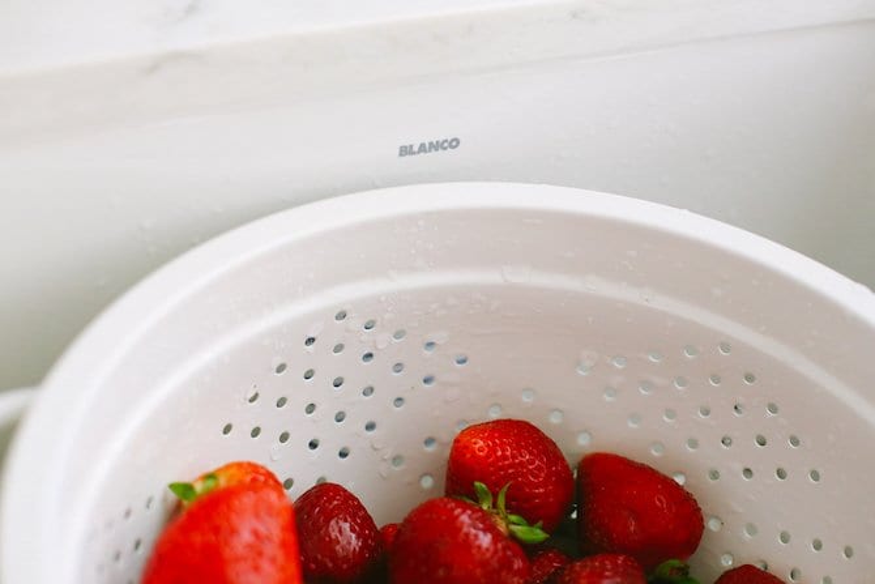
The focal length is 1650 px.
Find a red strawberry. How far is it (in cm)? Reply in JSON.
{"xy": [635, 511], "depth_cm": 50.1}
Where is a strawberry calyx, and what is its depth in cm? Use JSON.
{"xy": [506, 518], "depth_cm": 48.6}
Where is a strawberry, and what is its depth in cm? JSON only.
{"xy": [513, 469], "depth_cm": 49.7}
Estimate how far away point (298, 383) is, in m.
0.494
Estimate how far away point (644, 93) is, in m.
0.518
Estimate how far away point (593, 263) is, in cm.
49.5
